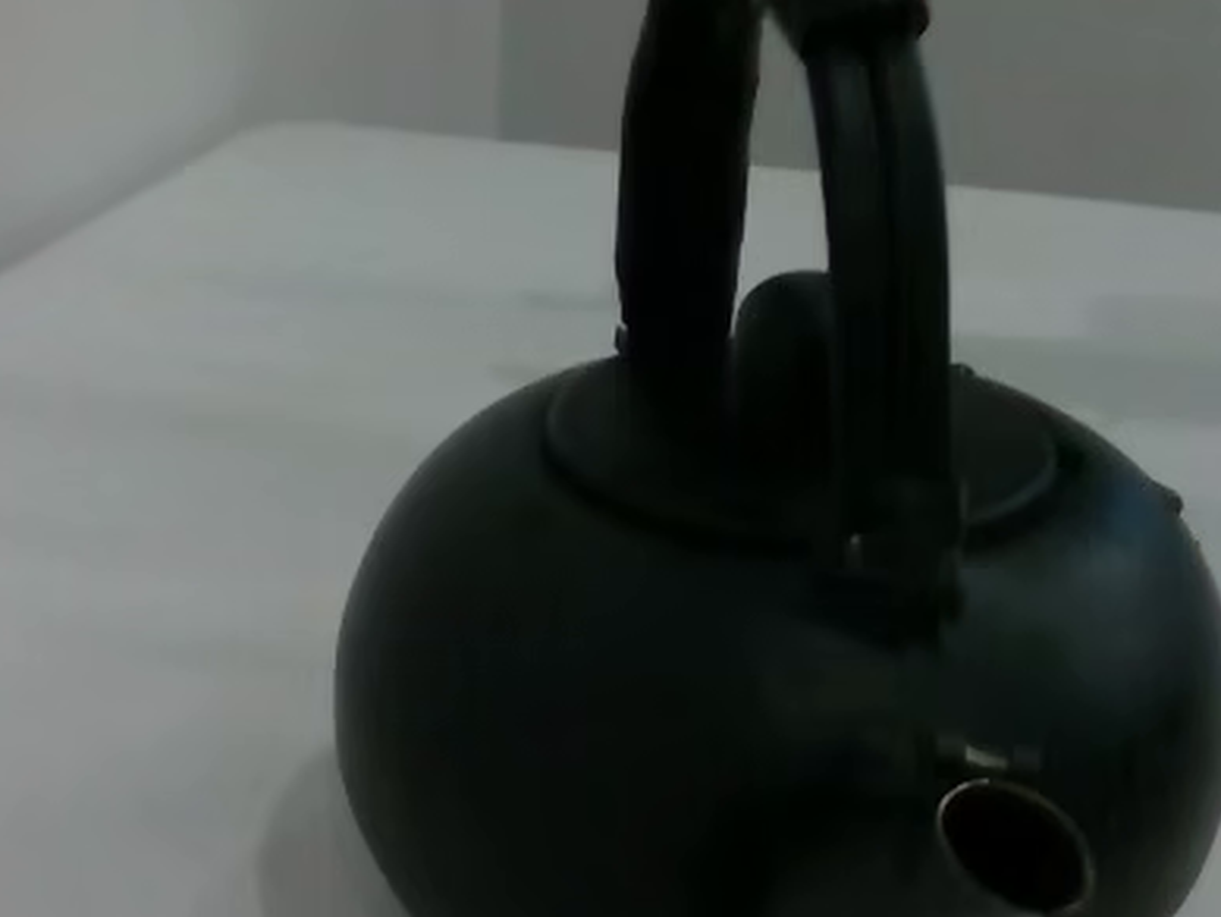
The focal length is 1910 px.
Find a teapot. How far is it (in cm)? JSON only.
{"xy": [795, 755], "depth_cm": 23.4}
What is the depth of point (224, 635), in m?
0.412
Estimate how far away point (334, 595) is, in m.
0.427
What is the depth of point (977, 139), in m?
0.821
